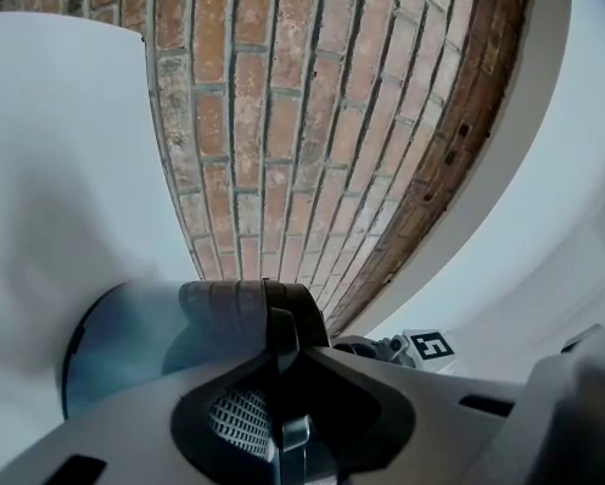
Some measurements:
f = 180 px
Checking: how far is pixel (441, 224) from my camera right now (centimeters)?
46.7
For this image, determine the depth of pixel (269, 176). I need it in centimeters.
34.1
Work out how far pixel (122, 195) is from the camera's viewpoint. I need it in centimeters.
17.2
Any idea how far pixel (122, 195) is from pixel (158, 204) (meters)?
0.102
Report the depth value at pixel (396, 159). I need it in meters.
0.362
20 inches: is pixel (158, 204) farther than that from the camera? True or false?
False
